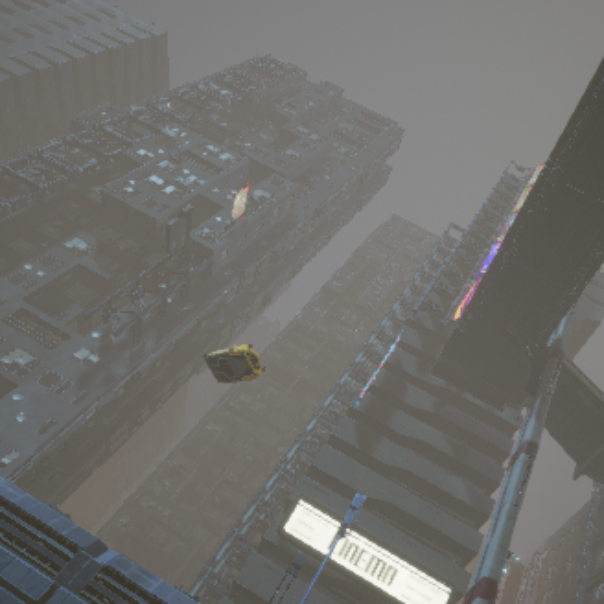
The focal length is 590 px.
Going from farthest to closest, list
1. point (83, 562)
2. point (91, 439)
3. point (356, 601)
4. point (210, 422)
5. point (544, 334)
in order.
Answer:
point (210, 422), point (91, 439), point (544, 334), point (356, 601), point (83, 562)

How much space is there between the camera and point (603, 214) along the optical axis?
33.1m

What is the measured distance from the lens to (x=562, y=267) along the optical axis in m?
35.8

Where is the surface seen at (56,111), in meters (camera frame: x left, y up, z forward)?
(30.67, 23.68, 79.02)

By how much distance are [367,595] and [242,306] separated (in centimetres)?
3349

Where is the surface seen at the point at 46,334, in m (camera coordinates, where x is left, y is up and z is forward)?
(19.18, -2.64, 46.24)

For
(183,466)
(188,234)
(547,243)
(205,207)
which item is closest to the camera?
(547,243)

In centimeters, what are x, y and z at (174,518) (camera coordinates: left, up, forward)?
(1339, -2308, 6197)

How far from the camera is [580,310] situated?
64134 mm

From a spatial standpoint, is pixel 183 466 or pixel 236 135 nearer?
pixel 183 466

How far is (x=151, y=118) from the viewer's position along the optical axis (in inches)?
2619

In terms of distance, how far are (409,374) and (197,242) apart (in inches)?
838

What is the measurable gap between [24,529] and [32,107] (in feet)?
219

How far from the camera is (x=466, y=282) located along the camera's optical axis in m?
52.3

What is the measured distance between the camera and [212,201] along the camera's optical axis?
56.8 m

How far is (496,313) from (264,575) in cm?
2259

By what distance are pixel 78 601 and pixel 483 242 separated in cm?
5444

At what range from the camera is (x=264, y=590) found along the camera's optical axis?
31322mm

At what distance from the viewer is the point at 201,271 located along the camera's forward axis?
5353cm

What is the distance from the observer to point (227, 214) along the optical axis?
5561 centimetres

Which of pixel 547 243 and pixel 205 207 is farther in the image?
pixel 205 207

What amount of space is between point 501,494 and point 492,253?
118ft

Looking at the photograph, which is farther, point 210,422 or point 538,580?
point 210,422
